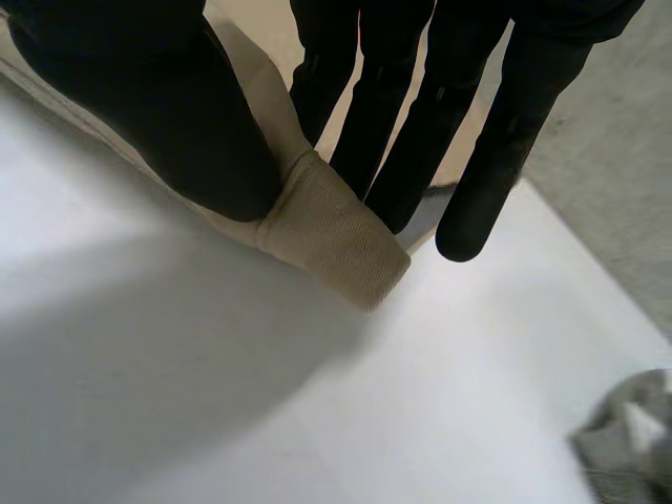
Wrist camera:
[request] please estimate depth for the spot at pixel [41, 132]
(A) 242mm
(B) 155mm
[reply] B
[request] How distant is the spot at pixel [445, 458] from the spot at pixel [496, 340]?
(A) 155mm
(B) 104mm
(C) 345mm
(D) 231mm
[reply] B
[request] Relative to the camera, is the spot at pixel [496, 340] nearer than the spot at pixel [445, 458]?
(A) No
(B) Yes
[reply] A
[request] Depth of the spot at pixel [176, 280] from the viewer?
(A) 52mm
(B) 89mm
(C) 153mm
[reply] C
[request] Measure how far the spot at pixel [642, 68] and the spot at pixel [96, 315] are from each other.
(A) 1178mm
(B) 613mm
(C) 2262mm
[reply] B
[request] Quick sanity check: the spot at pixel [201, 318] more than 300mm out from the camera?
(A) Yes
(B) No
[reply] B
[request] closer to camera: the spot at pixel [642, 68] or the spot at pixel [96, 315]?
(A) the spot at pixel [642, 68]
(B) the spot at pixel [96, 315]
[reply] B
